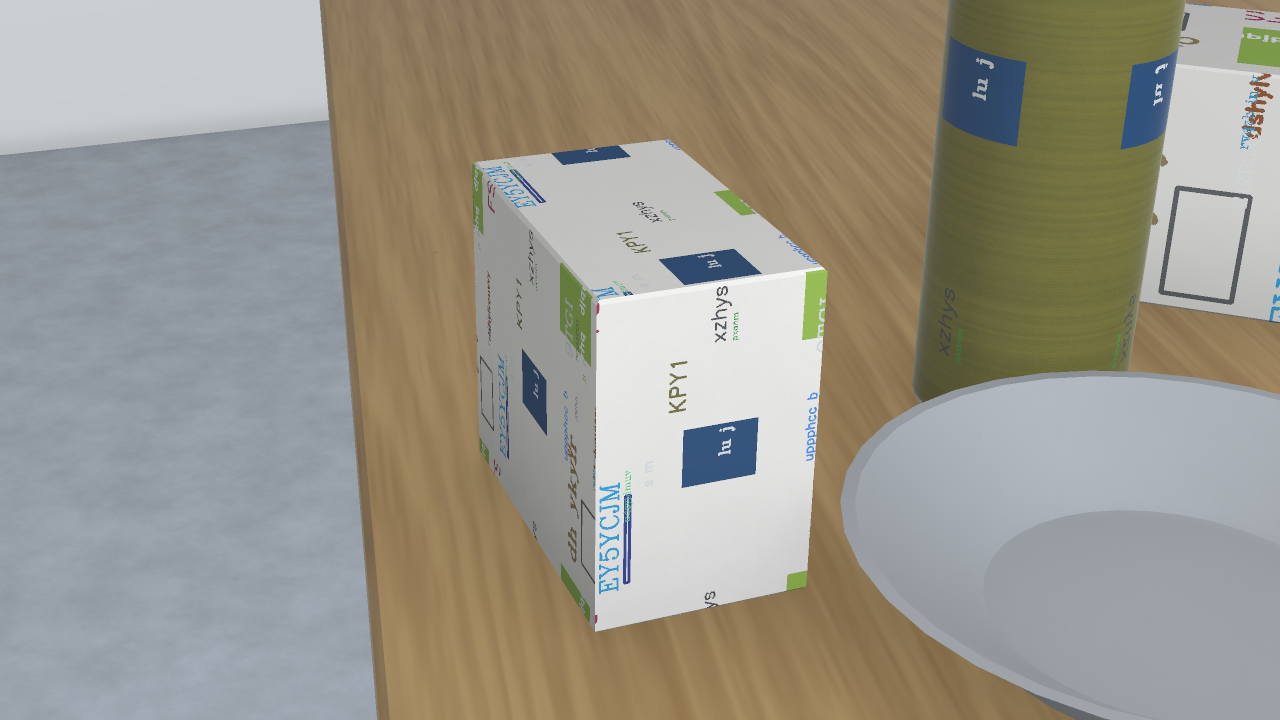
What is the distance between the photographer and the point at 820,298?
351 millimetres

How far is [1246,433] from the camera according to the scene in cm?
41.1

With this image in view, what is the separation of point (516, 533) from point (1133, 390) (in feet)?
0.488

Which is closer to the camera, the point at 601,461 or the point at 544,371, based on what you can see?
the point at 601,461

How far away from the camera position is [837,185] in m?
0.600

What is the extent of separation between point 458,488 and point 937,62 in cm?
38.3

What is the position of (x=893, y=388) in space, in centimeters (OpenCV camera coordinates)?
(6.6, 0.7, 46.7)

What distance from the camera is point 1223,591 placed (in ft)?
1.235

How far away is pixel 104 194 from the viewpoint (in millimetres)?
2675

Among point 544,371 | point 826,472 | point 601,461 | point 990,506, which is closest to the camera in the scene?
point 601,461

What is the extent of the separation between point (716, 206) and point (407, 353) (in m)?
0.134

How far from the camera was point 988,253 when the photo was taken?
1.367 ft

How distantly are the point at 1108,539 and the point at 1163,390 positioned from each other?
4.6cm

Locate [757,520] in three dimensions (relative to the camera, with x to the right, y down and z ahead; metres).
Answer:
(0.024, 0.033, 0.369)

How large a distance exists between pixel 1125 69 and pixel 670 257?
11.8 centimetres

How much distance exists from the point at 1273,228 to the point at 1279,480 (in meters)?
0.117

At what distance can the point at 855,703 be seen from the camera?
1.137 ft

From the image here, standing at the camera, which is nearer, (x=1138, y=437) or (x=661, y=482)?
(x=661, y=482)

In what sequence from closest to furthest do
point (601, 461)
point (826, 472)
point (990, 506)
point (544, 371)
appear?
point (601, 461) → point (544, 371) → point (990, 506) → point (826, 472)

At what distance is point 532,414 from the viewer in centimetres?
38.4

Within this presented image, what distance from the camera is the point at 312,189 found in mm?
2707

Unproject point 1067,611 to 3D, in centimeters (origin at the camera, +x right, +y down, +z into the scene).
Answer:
(8.8, 5.2, 36.9)

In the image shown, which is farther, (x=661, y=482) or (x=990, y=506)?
(x=990, y=506)
